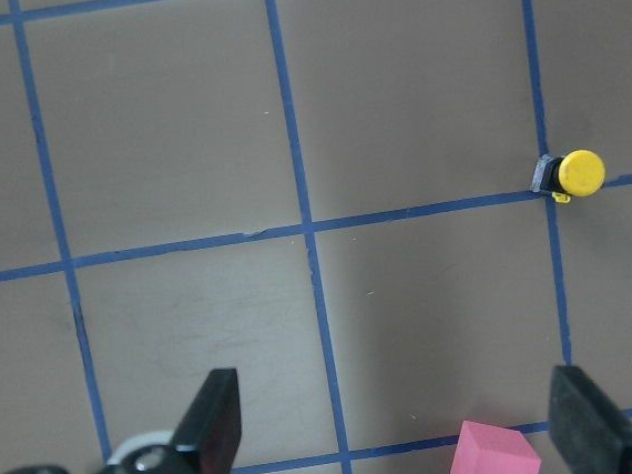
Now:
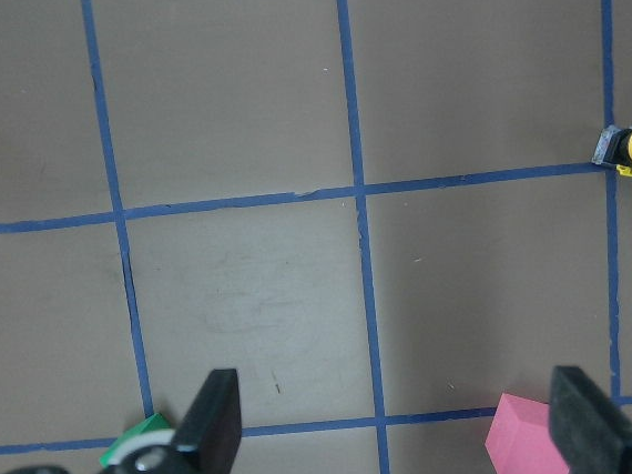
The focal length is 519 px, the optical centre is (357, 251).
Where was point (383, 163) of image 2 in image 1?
[329, 200]
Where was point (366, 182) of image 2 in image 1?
[314, 219]
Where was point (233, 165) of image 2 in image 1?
[181, 210]
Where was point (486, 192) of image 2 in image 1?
[432, 223]
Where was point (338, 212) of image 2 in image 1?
[288, 250]
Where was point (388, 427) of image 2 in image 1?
[352, 462]
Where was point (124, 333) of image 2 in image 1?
[78, 384]
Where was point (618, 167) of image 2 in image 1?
[553, 194]
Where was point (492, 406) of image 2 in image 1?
[454, 434]
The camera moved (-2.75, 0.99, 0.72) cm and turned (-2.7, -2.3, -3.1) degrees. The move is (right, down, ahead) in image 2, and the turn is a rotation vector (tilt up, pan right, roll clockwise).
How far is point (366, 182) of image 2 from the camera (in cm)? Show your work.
In image 1: (314, 219)
Lens distortion: small
Without the rotation = (314, 219) rotated by (2.7, 2.3, 3.1) degrees = (337, 193)
Parallax in x = 337 - 366 = -29 px
Pixels from centre = 337 - 357 = -20 px
Depth = (focal length * move right - pixels from centre * move ahead) / parallax = (519 * (-2.75) - (-20) * 0.72) / (-29) = (-1427.25 - (-14.4)) / (-29) = -1412.85 / (-29) = 48.7 cm
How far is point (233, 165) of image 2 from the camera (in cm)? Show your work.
In image 1: (181, 210)
Lens distortion: small
Without the rotation = (181, 210) rotated by (2.7, 2.3, 3.1) degrees = (206, 177)
Parallax in x = 206 - 233 = -27 px
Pixels from centre = 206 - 357 = -151 px
Depth = (focal length * move right - pixels from centre * move ahead) / parallax = (519 * (-2.75) - (-151) * 0.72) / (-27) = (-1427.25 - (-108.72)) / (-27) = -1318.53 / (-27) = 48.8 cm
